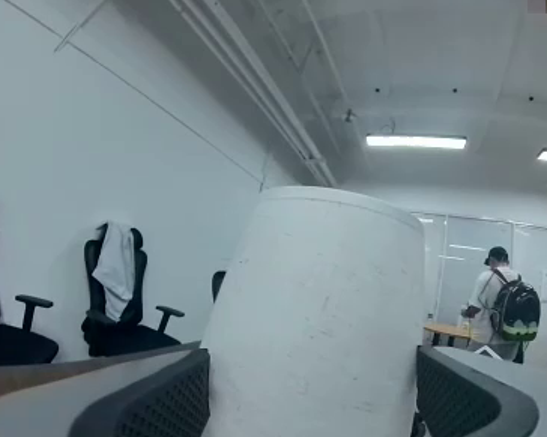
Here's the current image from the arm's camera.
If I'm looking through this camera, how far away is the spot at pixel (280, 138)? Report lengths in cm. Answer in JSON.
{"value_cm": 343.7}
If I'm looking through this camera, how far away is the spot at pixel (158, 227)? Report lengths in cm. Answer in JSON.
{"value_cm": 185.3}
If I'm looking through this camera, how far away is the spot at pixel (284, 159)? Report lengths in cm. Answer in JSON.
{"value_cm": 355.2}
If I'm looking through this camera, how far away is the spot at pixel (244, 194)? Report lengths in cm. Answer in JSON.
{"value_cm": 277.2}
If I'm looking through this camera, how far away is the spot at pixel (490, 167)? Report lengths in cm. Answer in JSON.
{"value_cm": 268.4}
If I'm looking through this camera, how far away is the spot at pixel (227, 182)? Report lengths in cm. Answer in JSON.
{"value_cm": 252.4}
